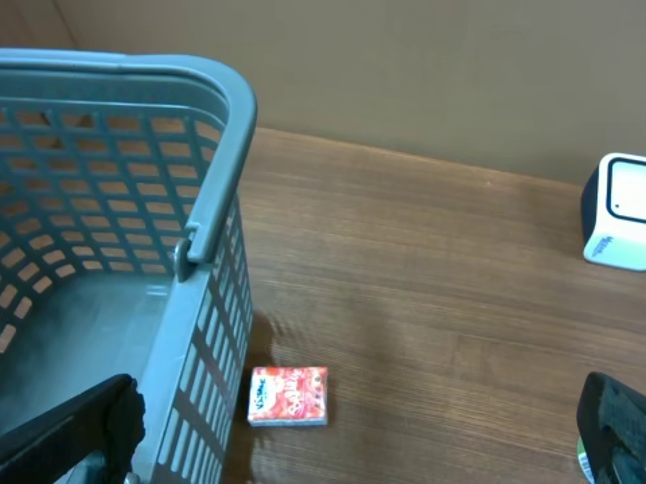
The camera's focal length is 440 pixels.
Order the point at (329, 166) and the point at (412, 447) by distance to the camera: which is closest? Answer in a sentence.
=> In this photo, of the point at (329, 166) and the point at (412, 447), the one closer to the camera is the point at (412, 447).
Compute the depth of the point at (50, 433) in camera coordinates. Answer in a sentence.
=> Measured from the camera, the point at (50, 433) is 0.073 metres away.
How far from the camera would you say the point at (288, 58) is? Answer in a sentence.
=> The z-distance from the camera to the point at (288, 58) is 0.616 metres.
how far the point at (190, 274) from the point at (50, 433)
Answer in a sentence.
=> The distance separating the point at (190, 274) and the point at (50, 433) is roughly 0.142 metres.
